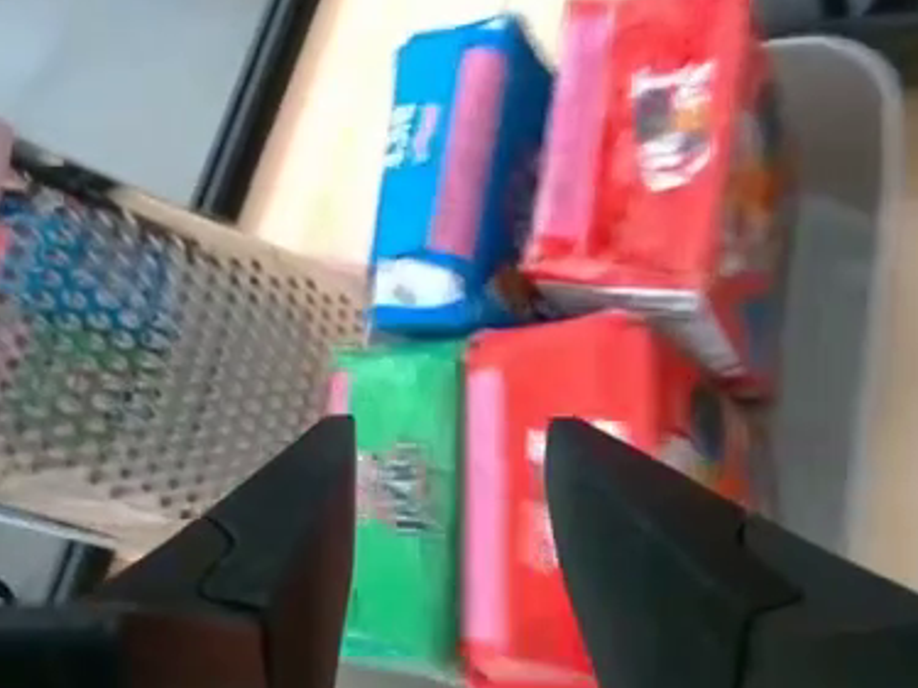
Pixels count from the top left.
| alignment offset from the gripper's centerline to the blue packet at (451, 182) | 0.5 cm right, then 2.2 cm up |
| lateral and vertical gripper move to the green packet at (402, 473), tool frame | 0.6 cm left, then 3.5 cm down |
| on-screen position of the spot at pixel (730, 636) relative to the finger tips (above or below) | below |
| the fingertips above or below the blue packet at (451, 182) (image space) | below |
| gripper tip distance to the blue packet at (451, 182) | 9.2 cm |
